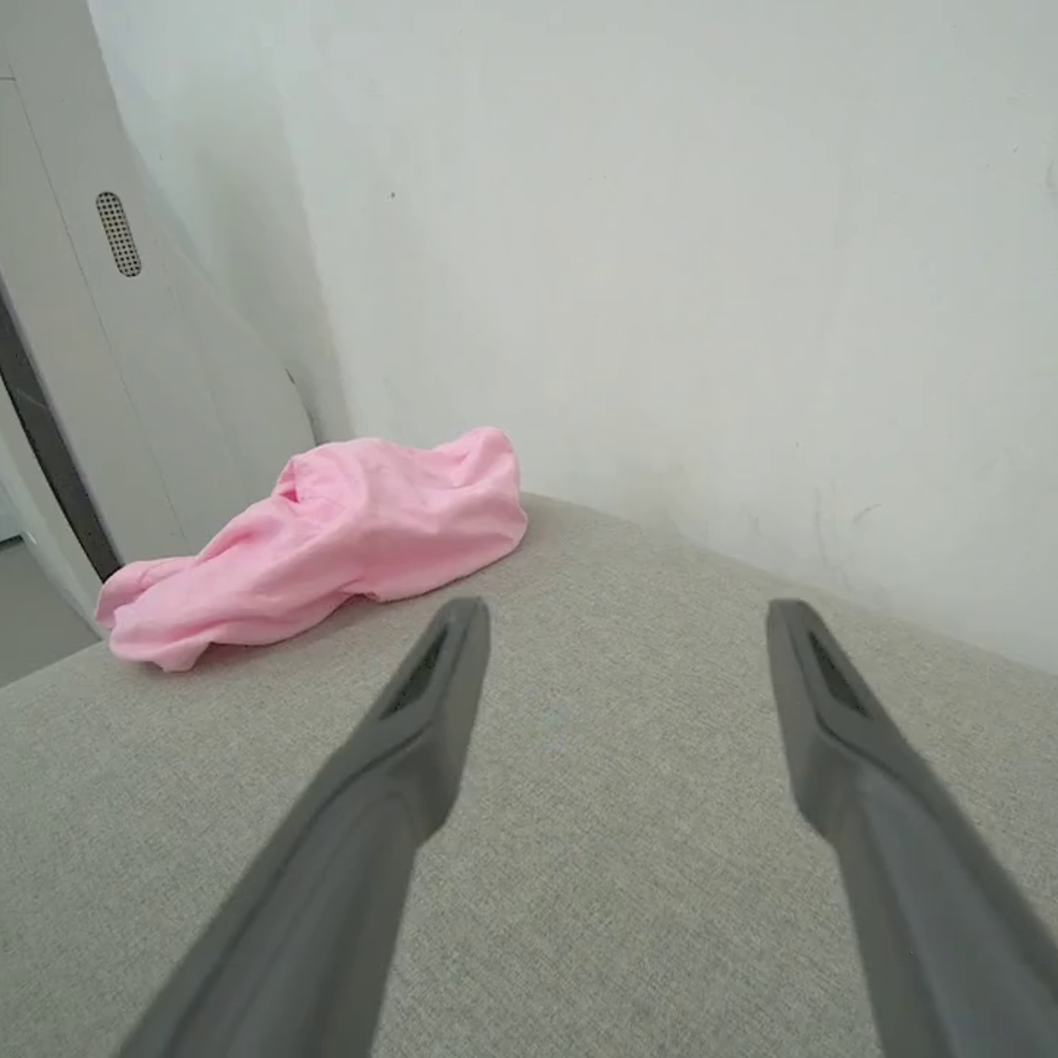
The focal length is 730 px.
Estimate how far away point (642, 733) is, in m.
0.32
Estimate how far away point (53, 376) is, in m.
0.76
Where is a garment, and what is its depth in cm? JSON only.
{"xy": [329, 537], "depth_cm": 39.4}
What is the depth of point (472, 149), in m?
0.67
